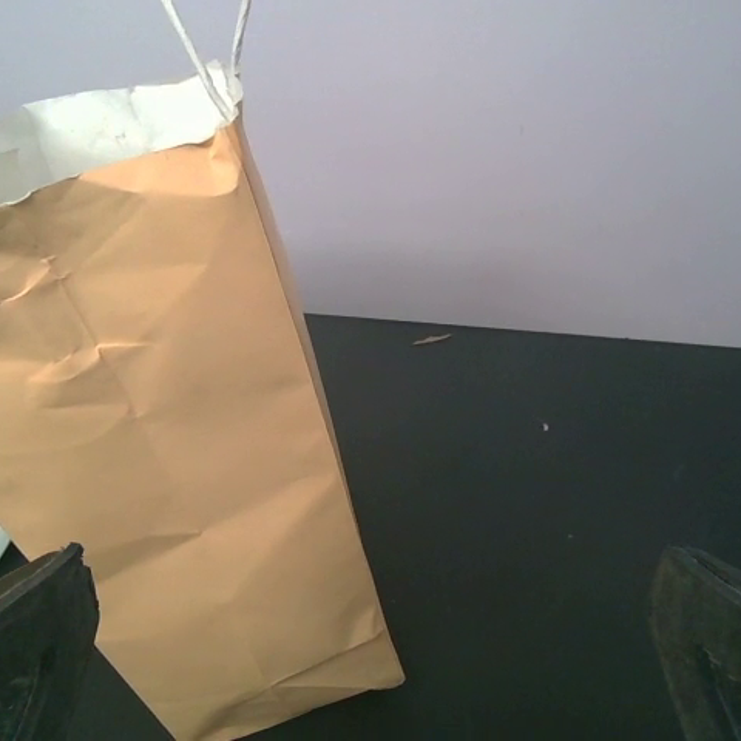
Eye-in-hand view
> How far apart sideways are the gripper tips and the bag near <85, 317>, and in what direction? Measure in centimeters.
left by 7.7 cm
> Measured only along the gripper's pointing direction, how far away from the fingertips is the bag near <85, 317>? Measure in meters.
0.080 m
